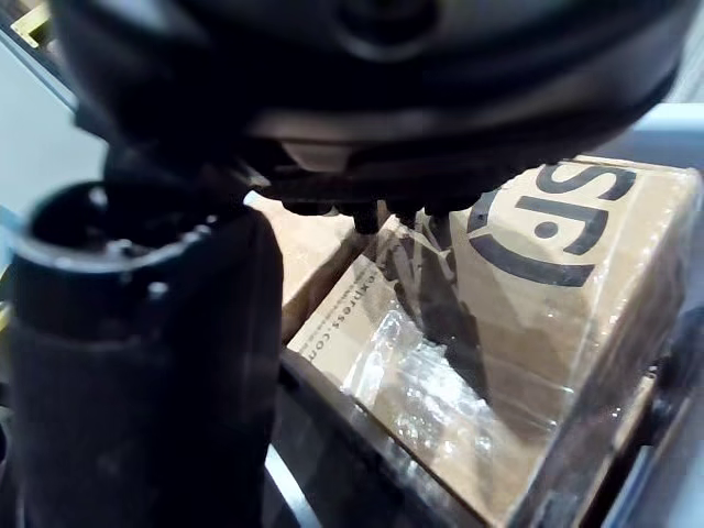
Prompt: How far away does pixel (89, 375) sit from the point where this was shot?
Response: From the viewpoint of this photo, pixel (89, 375) is 4 cm away.

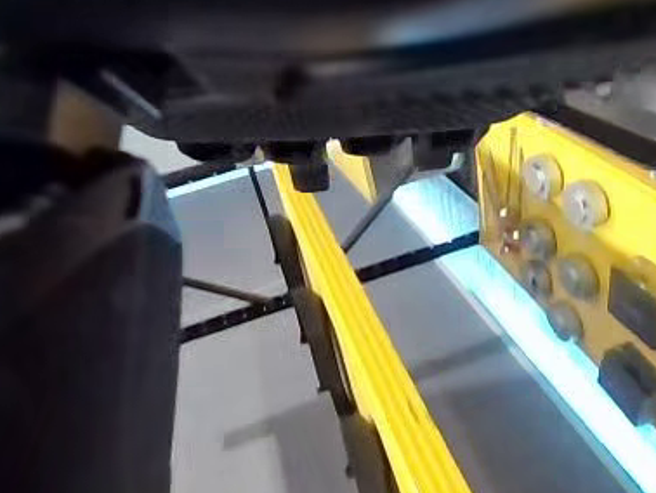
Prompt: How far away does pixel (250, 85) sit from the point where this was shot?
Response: From the viewpoint of this photo, pixel (250, 85) is 6 cm away.

